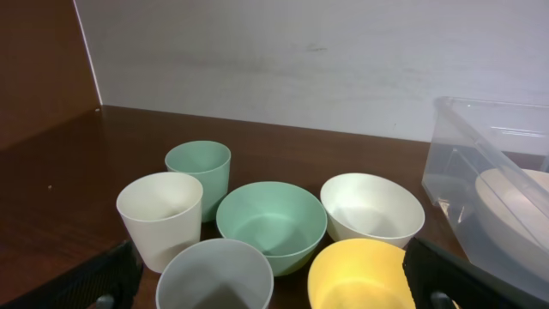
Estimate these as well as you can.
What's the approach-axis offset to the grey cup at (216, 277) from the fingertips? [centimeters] 9.2
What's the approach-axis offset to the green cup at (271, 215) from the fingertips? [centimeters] 22.5
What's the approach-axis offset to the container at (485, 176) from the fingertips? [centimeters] 17.5
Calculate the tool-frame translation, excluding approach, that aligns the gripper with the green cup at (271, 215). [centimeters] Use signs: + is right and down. (-0.5, 16.1)
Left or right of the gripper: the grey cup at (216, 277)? left
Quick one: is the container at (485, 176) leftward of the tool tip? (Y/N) N
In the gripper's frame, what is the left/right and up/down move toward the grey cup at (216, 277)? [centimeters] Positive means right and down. (-4.9, 12.1)
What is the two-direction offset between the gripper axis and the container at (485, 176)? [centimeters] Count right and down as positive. (21.6, 7.2)
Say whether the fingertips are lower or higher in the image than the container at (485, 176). lower
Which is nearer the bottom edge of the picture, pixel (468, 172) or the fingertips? the fingertips
